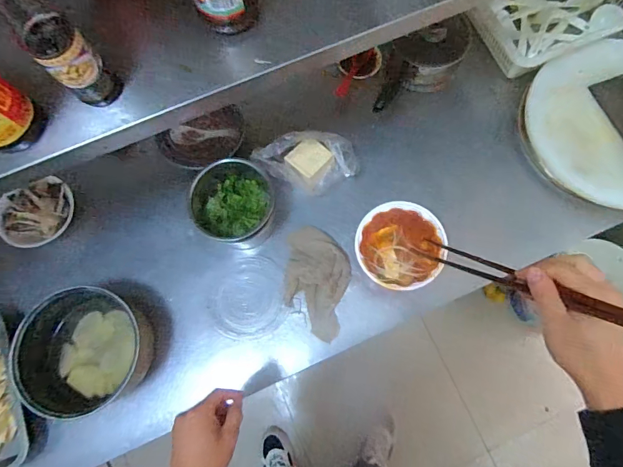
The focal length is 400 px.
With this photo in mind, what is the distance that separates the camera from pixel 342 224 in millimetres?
845

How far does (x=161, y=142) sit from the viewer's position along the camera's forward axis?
80.8 cm

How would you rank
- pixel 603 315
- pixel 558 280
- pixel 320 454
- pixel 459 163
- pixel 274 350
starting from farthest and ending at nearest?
1. pixel 320 454
2. pixel 459 163
3. pixel 274 350
4. pixel 558 280
5. pixel 603 315

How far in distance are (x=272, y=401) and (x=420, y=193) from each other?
95.1cm

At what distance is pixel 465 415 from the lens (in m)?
1.416

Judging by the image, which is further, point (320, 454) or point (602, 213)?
point (320, 454)

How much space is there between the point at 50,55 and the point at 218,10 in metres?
0.164

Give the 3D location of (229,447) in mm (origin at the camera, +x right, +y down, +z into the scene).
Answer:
(-103, 274, 512)

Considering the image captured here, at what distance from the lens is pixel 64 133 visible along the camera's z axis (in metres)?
0.480

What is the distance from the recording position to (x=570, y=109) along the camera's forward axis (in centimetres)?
80.6

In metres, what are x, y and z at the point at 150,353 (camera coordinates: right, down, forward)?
(-0.299, 0.226, 0.762)

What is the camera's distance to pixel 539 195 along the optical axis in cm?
87.4

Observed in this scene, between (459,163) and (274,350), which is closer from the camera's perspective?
(274,350)

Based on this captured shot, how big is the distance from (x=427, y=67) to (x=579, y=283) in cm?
59.9

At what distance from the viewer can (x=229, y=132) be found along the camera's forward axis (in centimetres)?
79.9

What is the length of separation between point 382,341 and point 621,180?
3.011ft

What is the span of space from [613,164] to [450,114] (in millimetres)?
334

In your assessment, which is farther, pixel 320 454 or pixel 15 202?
pixel 320 454

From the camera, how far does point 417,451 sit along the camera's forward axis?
1364 millimetres

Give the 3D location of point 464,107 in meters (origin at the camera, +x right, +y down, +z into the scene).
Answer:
(0.335, -0.273, 0.861)

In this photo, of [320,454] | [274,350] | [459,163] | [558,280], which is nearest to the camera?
[558,280]

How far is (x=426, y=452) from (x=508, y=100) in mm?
1176

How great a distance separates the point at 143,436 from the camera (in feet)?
2.460
